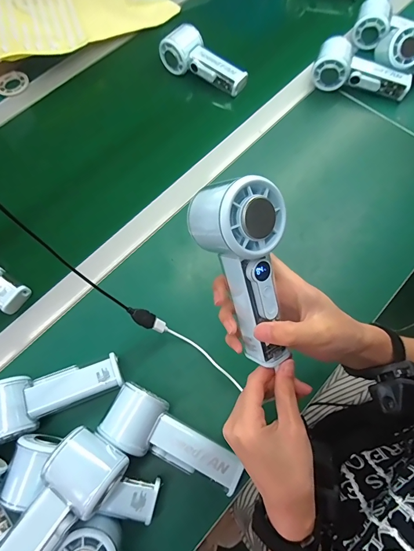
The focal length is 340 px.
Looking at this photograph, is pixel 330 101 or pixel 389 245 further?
pixel 330 101

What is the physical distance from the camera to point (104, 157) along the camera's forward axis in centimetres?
84.6

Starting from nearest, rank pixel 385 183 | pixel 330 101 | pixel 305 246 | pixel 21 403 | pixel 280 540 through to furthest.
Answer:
pixel 280 540 < pixel 21 403 < pixel 305 246 < pixel 385 183 < pixel 330 101

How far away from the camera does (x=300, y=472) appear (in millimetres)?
257

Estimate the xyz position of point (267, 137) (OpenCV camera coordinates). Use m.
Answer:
(0.098, -0.223, 0.542)

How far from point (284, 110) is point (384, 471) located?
522 mm

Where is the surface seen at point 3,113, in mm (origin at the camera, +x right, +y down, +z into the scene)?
(-371, -296, 615)

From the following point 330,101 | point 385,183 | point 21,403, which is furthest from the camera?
point 330,101

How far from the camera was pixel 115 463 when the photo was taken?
309mm

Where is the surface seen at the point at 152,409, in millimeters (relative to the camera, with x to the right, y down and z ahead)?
(-57, 140, 350)

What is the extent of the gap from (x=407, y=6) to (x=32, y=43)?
0.82 metres

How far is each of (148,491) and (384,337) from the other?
27.7 centimetres

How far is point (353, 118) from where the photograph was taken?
1.823ft

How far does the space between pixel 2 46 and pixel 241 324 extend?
591 millimetres

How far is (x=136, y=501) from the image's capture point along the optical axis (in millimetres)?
334

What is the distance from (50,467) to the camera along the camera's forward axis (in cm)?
30.1

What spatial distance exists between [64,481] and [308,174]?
19.30 inches

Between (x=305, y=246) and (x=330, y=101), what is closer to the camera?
(x=305, y=246)

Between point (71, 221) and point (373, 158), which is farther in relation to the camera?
point (71, 221)

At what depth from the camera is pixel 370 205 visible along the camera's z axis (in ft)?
1.65

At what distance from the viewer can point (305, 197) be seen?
499 mm

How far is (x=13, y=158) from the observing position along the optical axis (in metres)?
0.74

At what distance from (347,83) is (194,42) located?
0.879ft
